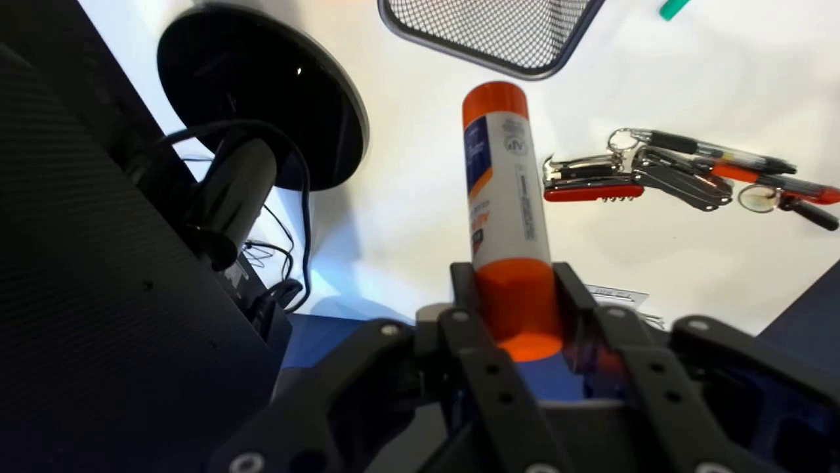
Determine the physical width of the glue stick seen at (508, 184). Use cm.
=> Around 2.6 cm.
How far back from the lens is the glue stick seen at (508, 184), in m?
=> Around 0.168 m.
